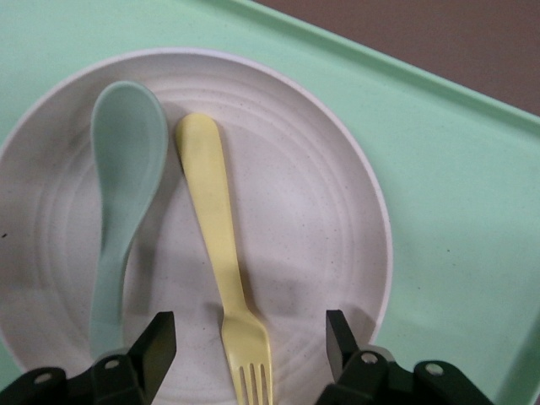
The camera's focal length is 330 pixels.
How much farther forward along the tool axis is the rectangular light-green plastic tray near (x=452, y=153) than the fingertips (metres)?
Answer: 0.017
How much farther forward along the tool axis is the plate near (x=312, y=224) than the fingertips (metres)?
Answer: 0.018
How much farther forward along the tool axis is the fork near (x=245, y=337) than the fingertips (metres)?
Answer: 0.011
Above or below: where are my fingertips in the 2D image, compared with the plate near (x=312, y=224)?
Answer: Below
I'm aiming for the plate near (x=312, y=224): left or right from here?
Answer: right
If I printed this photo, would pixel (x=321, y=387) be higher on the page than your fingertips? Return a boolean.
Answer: False
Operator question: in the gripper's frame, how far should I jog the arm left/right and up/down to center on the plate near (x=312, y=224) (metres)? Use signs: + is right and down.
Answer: [0.033, -0.047]
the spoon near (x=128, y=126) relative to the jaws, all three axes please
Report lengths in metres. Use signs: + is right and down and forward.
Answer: [-0.058, -0.097, 0.004]
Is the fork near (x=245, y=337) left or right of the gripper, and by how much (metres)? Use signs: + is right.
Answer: -0.004
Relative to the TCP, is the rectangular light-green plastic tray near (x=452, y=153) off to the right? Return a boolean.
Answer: True
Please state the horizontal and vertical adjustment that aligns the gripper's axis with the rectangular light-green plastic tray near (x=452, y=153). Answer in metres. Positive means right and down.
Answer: [0.106, -0.085]
